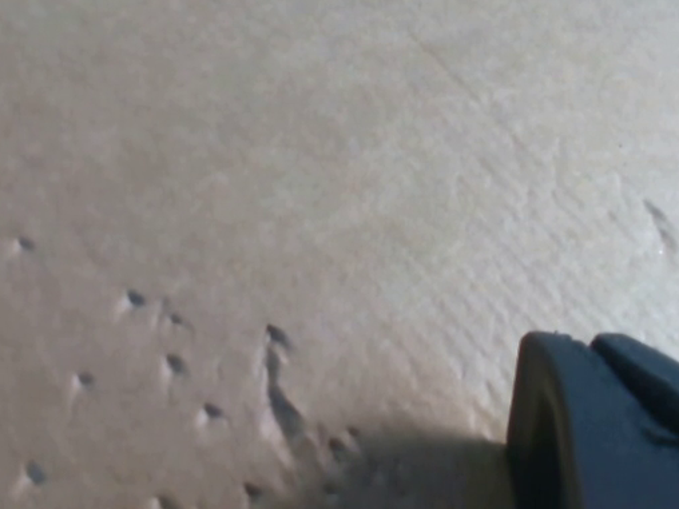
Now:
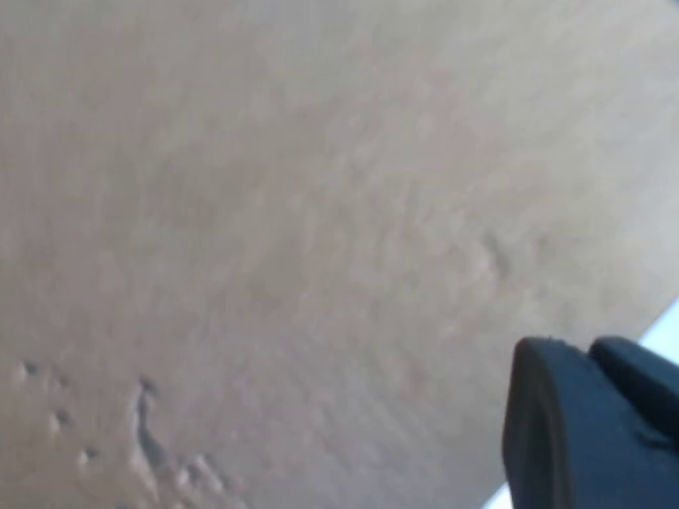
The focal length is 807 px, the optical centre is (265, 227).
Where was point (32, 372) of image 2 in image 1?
[138, 303]
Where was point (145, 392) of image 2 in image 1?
[274, 343]
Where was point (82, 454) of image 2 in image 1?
[200, 412]
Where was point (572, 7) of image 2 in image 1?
out of view
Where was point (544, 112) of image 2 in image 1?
out of view
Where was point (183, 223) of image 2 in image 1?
[311, 149]
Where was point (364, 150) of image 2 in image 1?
[506, 93]
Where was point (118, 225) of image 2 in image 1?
[235, 142]
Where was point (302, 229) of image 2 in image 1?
[446, 172]
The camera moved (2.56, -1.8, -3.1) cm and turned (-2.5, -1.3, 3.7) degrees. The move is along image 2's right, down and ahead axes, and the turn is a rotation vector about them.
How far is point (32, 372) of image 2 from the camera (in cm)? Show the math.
Match in image 1: (138, 303)
Lens distortion: small
With the camera's turn undone = (138, 303) rotated by (2.5, 1.3, -3.7) degrees = (161, 275)
Shift in x = 161 − 32 = 129 px
Pixels from centre = 161 − 265 = -104 px
Depth = (focal length × move right − pixels from centre × move ahead) / shift = (807 × 2.56 − (-104) × (-3.1)) / 129 = (2065.92 − 322.4) / 129 = 1743.52 / 129 = 13.5 cm
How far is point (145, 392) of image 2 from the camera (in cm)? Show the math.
Match in image 1: (274, 343)
Lens distortion: small
With the camera's turn undone = (274, 343) rotated by (2.5, 1.3, -3.7) degrees = (299, 306)
Shift in x = 299 − 145 = 154 px
Pixels from centre = 299 − 265 = 34 px
Depth = (focal length × move right − pixels from centre × move ahead) / shift = (807 × 2.56 − 34 × (-3.1)) / 154 = (2065.92 − (-105.4)) / 154 = 2171.32 / 154 = 14.1 cm
